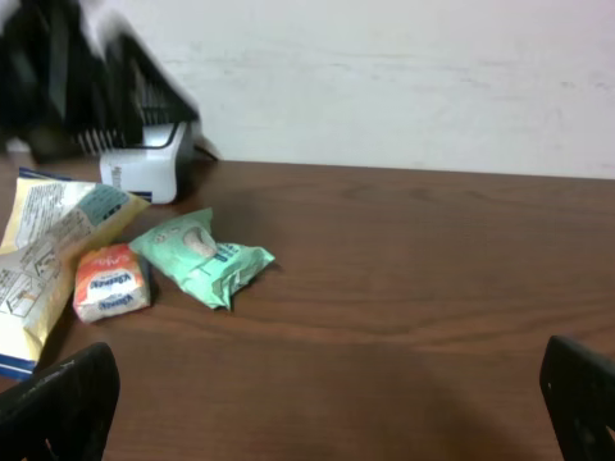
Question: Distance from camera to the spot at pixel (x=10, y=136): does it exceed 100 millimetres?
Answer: yep

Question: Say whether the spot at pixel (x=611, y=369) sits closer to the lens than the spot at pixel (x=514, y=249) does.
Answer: yep

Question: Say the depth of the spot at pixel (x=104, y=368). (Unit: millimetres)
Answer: 89

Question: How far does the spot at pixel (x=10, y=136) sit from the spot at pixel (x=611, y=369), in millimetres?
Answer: 277

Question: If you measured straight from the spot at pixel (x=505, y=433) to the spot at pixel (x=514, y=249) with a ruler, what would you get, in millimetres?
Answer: 224

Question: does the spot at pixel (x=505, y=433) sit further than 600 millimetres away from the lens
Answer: nope

